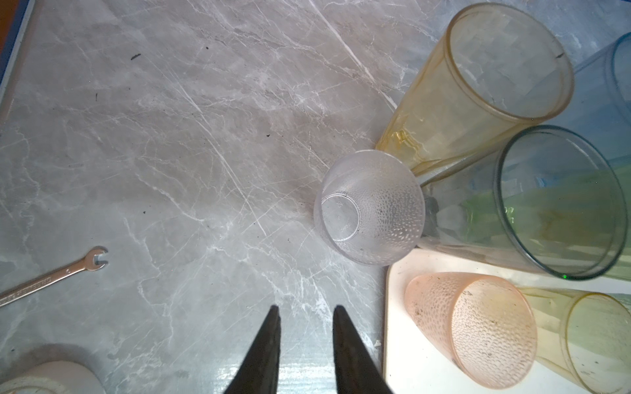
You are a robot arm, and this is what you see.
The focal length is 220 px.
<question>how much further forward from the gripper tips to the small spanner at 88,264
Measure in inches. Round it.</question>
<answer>4 inches.</answer>
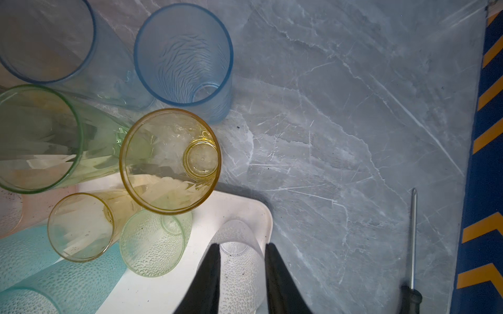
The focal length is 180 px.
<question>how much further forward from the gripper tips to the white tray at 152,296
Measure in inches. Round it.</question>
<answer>4 inches.</answer>
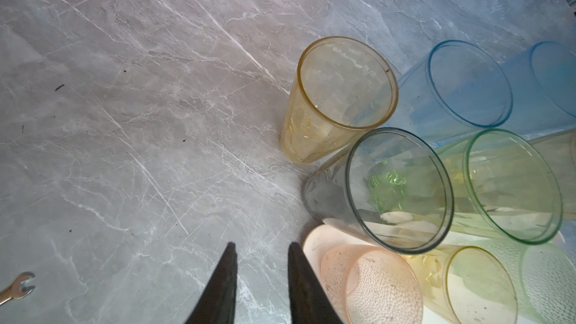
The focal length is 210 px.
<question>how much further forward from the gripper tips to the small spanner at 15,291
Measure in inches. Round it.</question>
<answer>3 inches.</answer>
